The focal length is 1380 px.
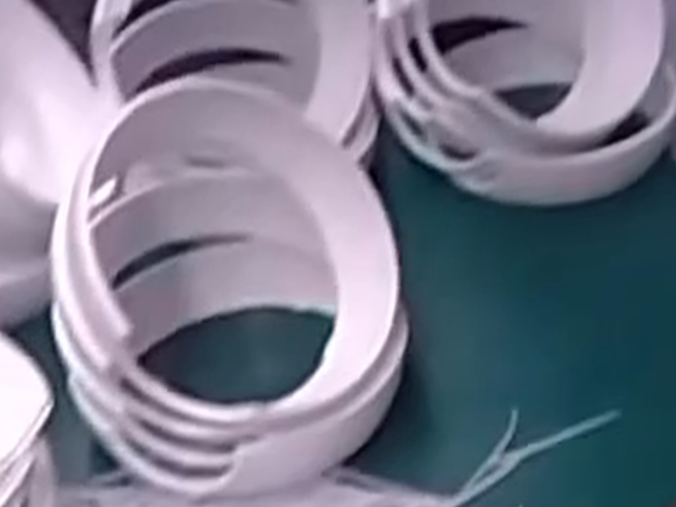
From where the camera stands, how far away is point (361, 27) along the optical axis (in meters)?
0.651

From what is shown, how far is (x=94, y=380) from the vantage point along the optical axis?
0.453m

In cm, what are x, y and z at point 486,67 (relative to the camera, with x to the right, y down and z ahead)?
(7.2, -9.0, 65.9)

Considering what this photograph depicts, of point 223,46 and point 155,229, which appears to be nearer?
point 155,229

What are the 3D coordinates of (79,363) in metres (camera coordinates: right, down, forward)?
(-0.083, 0.035, 0.453)

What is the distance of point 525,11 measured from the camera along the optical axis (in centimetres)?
66.3

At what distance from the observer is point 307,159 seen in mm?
509

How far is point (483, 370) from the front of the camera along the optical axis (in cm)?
54.1

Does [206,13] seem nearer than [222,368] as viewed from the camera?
No

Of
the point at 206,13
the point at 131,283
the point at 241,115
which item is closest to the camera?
the point at 241,115

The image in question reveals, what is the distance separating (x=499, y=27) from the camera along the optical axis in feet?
2.185

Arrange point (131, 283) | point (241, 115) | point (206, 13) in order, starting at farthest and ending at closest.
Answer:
point (206, 13) → point (131, 283) → point (241, 115)

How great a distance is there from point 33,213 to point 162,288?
2.20 inches

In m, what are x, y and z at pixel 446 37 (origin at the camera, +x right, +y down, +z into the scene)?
(0.052, -0.104, 0.660)

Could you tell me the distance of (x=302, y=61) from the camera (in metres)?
0.666

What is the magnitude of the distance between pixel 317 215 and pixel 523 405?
0.354 ft

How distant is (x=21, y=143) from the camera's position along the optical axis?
2.094ft

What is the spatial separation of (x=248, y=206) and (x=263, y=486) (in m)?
0.119

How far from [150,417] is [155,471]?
1.00 inches

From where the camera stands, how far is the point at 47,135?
0.639 m

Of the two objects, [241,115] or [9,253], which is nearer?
[241,115]

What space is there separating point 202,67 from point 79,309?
0.800 feet

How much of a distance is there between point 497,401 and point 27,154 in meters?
0.256
